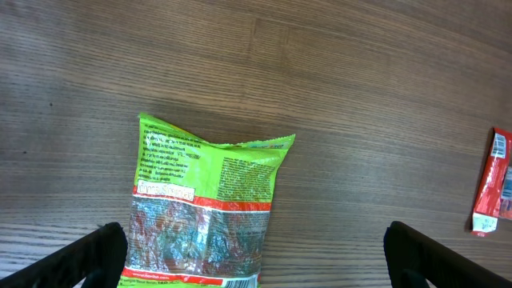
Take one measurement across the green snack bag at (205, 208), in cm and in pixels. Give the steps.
Real size ≈ 12.4 cm
Endpoints: (133, 200), (268, 216)
Size in the image = √((268 - 133)² + (216 - 200)²) = 136 px
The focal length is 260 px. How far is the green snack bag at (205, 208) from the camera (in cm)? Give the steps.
Distance = focal length × real size / size in the image = 260 × 12.4 / 136 = 23.7 cm
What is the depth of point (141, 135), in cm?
22.5
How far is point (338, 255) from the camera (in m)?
0.303
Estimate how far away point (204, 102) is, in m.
0.255
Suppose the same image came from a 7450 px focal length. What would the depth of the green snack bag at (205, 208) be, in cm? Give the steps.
Distance = focal length × real size / size in the image = 7450 × 12.4 / 136 = 679.3 cm
